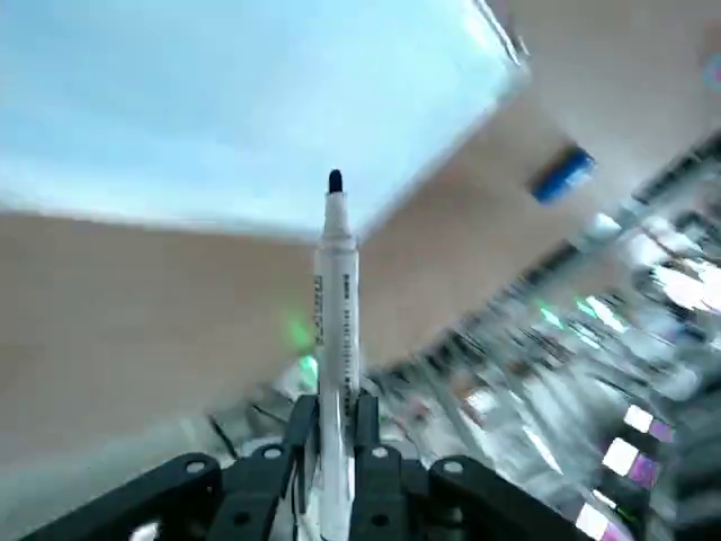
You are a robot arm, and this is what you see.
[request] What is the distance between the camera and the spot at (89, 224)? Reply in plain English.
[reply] Approximately 0.344 m.
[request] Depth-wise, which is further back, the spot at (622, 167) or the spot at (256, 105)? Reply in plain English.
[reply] The spot at (622, 167), it's more distant.
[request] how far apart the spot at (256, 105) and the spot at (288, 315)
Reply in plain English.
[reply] About 0.437 m.
